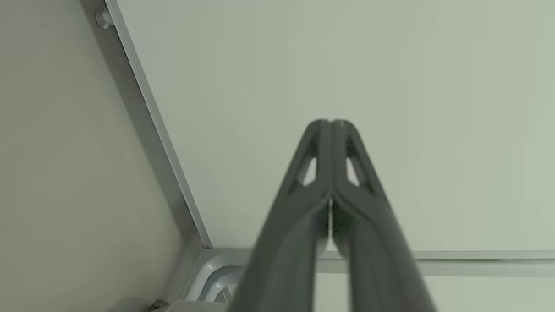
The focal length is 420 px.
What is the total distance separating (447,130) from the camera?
672mm

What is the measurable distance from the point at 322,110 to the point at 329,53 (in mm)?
104

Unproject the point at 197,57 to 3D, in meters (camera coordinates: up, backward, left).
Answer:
(0.166, -0.692, 0.132)

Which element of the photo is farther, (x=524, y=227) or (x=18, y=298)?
(x=524, y=227)

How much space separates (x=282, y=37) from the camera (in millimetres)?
637

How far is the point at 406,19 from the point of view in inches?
22.58

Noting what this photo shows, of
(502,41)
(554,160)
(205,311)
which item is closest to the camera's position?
(502,41)

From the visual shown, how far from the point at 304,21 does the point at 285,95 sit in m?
0.137

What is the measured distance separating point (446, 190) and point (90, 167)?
63.0 centimetres

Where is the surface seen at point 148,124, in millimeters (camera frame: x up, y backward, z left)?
(68, -891, 267)

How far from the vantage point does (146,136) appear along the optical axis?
88.4 cm

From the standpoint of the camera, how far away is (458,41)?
1.880ft

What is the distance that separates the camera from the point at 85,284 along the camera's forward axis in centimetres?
72.3

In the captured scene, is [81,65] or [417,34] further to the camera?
[81,65]

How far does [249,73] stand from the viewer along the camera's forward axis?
2.266 feet

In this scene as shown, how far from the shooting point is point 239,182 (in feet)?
2.782

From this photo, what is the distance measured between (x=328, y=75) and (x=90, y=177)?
0.436 metres

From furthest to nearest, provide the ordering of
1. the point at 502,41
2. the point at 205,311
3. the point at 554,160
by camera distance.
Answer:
the point at 205,311 → the point at 554,160 → the point at 502,41

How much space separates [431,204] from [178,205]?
0.567 metres

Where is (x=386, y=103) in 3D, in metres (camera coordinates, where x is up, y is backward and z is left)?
(0.088, -0.668, -0.182)

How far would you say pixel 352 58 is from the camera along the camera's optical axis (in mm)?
632

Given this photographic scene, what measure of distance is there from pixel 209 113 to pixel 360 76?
28.4cm
